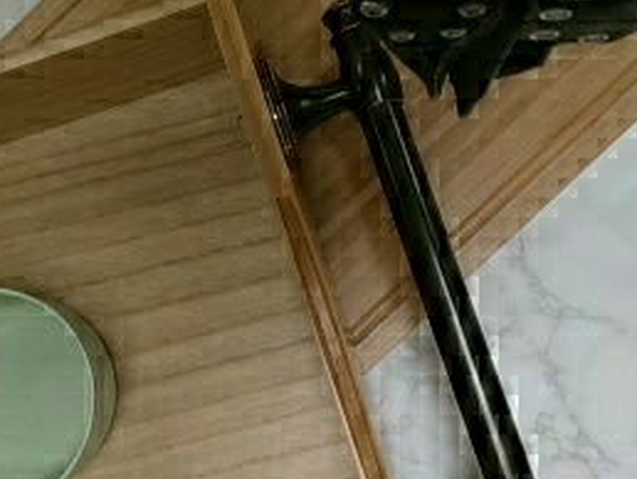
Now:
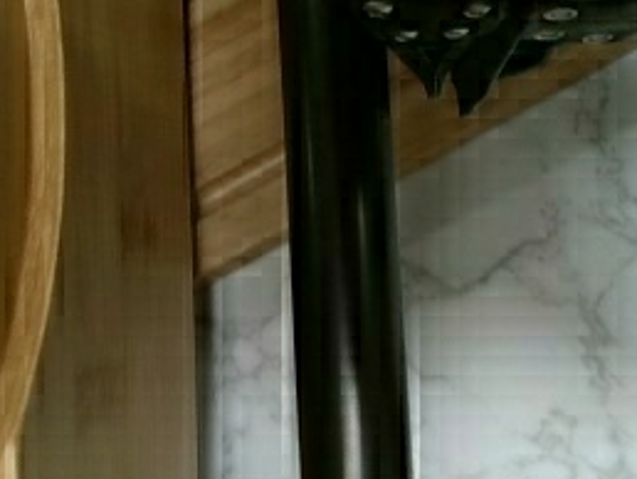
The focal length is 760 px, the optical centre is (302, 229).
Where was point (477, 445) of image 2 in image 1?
hidden
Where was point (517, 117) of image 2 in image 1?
[481, 266]
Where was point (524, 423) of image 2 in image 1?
[527, 424]
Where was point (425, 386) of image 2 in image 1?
hidden
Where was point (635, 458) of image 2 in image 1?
[586, 426]
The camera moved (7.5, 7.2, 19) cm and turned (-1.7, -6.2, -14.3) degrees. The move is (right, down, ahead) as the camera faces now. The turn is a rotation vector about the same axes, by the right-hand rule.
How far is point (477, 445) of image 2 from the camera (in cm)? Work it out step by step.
Same point in image 1: hidden, so can't triangulate
Depth ~ 22.2 cm
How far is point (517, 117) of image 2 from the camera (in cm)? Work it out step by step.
Same point in image 1: (481, 266)
Lens distortion: small
Corrected for the turn = (481, 266) rotated by (1.7, 6.2, 14.3) degrees = (557, 299)
Shift in y = 299 - 117 = 182 px
Pixels from centre = 299 - 229 = 70 px
Depth = (focal length * move down - pixels from centre * move ahead) / shift = (760 * 7.2 - 70 * 19) / 182 = (5472 - 1330) / 182 = 4142 / 182 = 22.8 cm
